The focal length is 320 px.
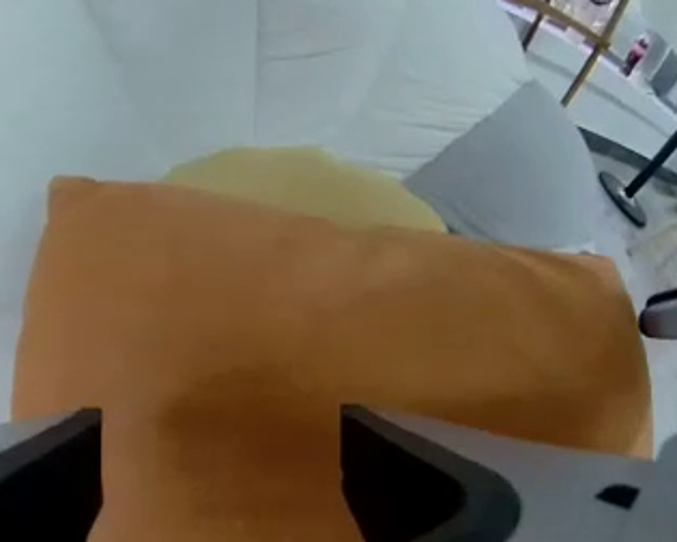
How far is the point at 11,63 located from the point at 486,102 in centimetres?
58.7

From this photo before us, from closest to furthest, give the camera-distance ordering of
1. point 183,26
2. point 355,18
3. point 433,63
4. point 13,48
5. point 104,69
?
1. point 13,48
2. point 104,69
3. point 183,26
4. point 355,18
5. point 433,63

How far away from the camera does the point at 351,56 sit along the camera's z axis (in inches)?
15.63

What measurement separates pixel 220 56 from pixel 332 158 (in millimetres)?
203

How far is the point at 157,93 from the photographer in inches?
10.94

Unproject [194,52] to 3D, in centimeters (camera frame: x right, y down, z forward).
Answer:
(-14.4, -24.6, 29.1)

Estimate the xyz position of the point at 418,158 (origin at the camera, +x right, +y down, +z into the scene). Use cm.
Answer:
(12.2, -16.4, 48.4)

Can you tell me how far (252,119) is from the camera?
1.272ft

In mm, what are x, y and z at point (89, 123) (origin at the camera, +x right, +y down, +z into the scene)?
(-213, -136, 213)

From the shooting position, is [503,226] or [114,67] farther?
[503,226]

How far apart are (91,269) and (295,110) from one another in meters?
0.368

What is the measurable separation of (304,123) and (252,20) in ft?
0.495

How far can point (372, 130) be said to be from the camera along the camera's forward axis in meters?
0.453

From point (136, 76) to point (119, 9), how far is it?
0.072 metres

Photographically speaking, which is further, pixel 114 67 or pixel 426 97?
pixel 426 97

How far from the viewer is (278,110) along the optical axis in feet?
1.317

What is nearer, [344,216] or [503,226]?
[344,216]

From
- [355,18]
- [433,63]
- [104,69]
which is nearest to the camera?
[104,69]

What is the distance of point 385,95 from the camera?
0.433 meters

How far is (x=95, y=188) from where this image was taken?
146 millimetres

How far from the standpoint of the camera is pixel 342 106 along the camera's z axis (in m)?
0.428

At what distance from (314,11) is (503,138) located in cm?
32.0

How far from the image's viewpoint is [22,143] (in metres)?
0.158
